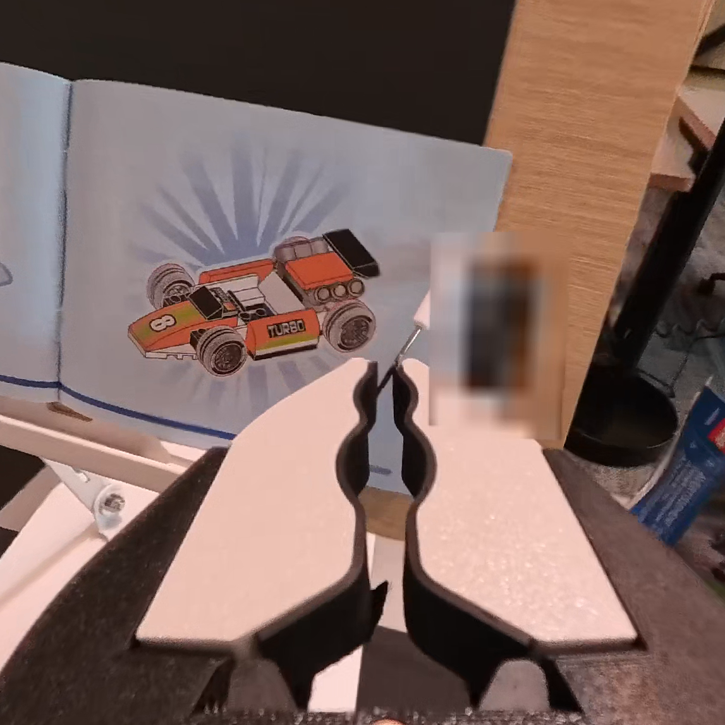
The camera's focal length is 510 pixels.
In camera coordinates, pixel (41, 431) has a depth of 6.8 inches.
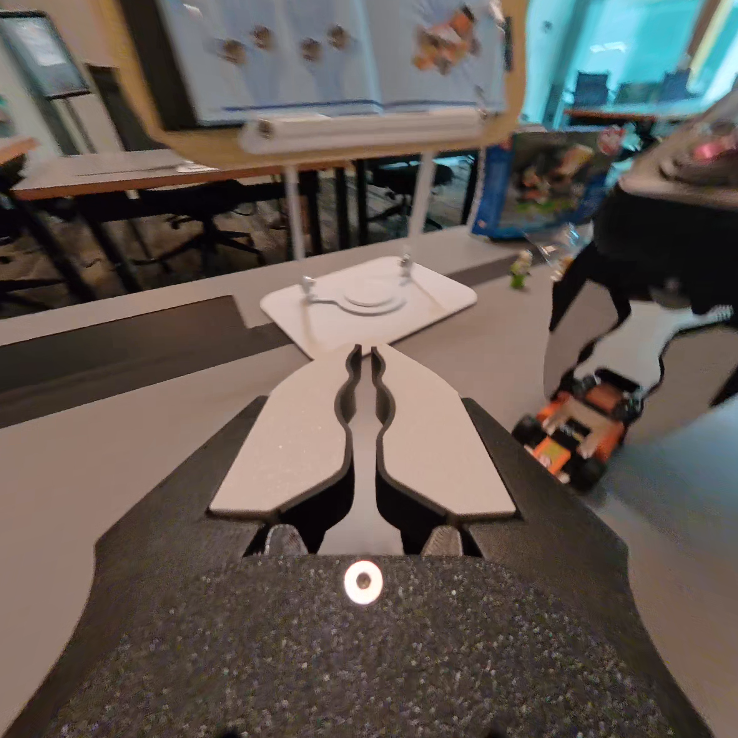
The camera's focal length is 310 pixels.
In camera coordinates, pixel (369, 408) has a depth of 9.9 inches.
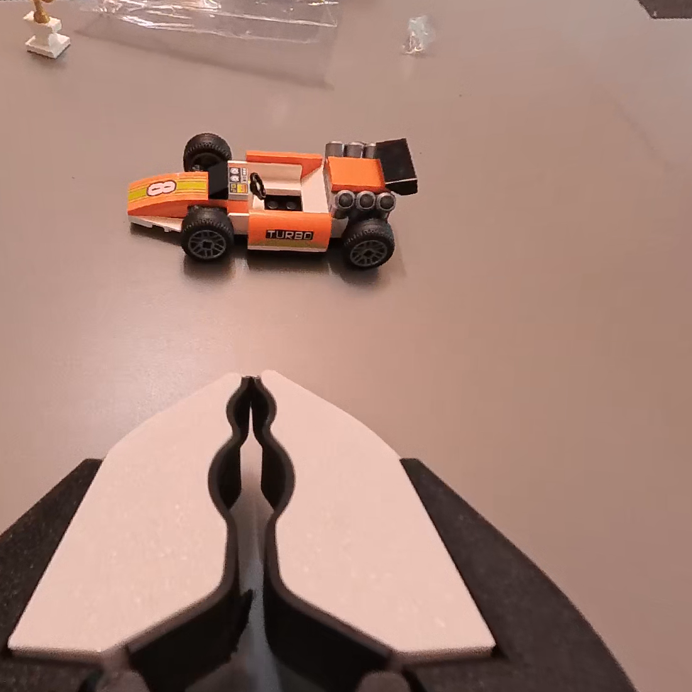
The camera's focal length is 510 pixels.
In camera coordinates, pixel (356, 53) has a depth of 12.6 inches.
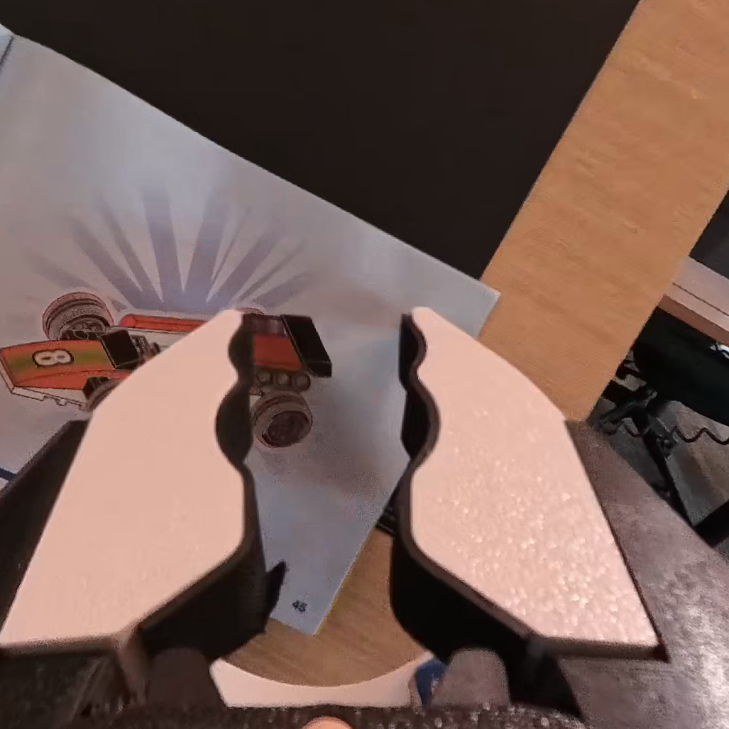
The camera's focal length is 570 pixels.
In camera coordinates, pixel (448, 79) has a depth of 5.1 inches.
